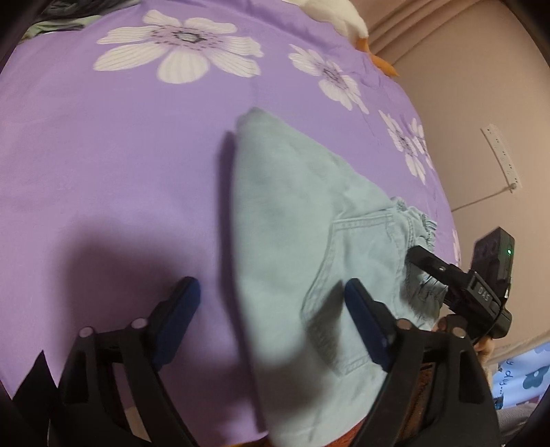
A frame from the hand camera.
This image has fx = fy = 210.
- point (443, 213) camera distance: 51.1 cm
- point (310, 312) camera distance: 10.6 cm
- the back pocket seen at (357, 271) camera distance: 12.8 cm
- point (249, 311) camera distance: 9.7 cm
